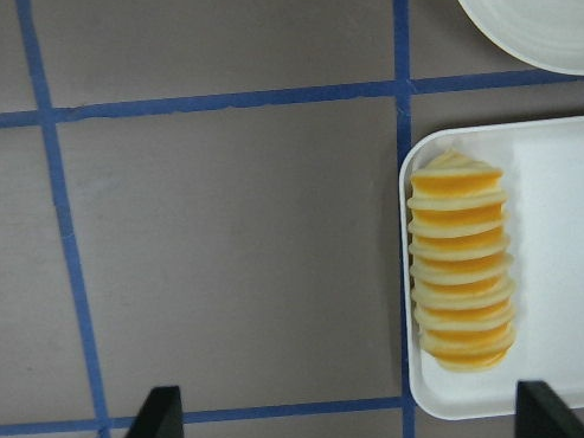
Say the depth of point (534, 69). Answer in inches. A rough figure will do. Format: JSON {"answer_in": 14}
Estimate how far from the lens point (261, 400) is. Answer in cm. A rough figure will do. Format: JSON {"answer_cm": 43}
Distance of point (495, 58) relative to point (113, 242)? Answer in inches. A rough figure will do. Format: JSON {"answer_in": 11}
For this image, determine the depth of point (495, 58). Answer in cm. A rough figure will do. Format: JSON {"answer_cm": 35}
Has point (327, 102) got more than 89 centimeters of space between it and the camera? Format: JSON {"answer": false}
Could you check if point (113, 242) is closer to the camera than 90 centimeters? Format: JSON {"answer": true}
